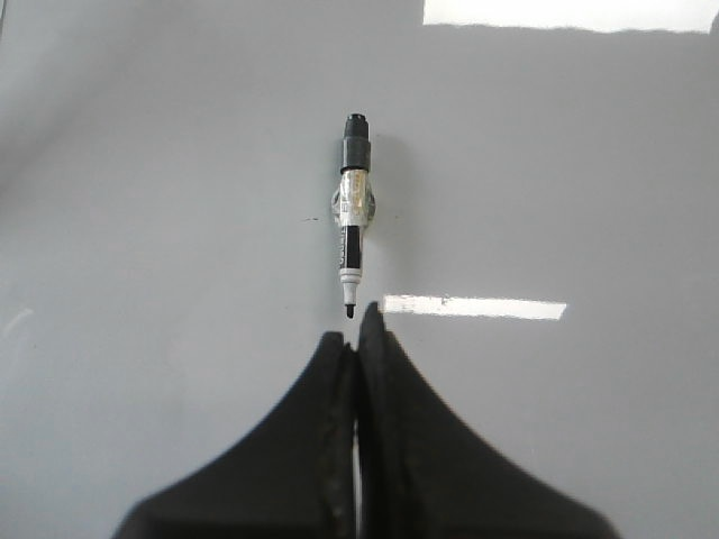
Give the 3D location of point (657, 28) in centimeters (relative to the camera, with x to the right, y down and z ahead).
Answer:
(22.2, -16.3, 41.7)

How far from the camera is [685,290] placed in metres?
0.379

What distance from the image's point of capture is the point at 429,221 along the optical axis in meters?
0.383

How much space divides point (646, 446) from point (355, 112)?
29.3 cm

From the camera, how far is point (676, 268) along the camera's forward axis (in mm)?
381

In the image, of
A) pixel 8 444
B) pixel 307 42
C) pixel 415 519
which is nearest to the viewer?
pixel 415 519

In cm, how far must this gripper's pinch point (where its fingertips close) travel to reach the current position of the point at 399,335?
25.4

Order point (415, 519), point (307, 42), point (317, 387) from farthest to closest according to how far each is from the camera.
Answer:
1. point (307, 42)
2. point (317, 387)
3. point (415, 519)

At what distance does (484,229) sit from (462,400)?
11.5 cm

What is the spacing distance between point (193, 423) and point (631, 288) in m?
0.302

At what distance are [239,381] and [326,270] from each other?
0.091m

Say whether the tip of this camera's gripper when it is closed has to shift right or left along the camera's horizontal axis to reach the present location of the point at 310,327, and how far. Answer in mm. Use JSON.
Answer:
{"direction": "left", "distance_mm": 32}

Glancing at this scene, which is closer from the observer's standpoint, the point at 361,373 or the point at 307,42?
the point at 361,373

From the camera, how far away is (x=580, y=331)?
37.1 cm

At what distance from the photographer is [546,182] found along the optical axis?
0.390 metres

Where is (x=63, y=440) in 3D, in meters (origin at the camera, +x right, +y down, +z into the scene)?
(-0.184, 0.121, 0.347)

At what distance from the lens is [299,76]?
399 mm

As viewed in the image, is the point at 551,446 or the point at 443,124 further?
the point at 443,124

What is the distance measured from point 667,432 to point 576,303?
98mm

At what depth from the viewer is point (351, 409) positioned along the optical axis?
0.094m

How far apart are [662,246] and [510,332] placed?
123mm

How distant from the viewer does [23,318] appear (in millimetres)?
359

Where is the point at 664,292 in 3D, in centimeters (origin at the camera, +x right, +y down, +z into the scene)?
(20.6, 3.1, 37.8)

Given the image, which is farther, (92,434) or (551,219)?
(551,219)

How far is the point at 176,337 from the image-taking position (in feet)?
1.186

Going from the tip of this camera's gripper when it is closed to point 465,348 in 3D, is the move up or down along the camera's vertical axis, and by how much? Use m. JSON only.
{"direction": "down", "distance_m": 0.035}

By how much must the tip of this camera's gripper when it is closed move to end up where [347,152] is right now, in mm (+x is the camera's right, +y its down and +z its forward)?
(-8, -94, 239)
